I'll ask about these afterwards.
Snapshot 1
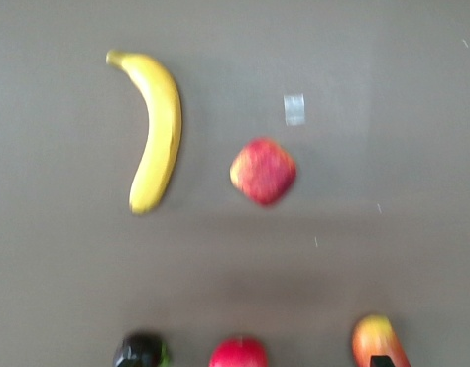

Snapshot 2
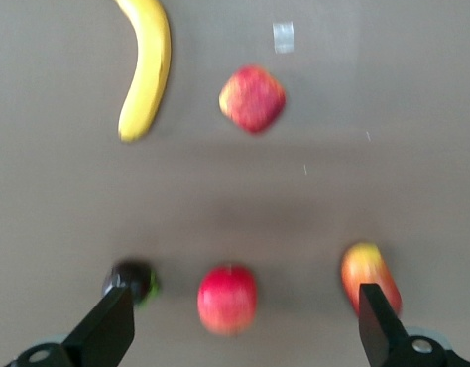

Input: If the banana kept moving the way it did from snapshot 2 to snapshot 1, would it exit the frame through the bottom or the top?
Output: the bottom
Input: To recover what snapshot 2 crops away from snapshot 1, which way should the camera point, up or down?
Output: up
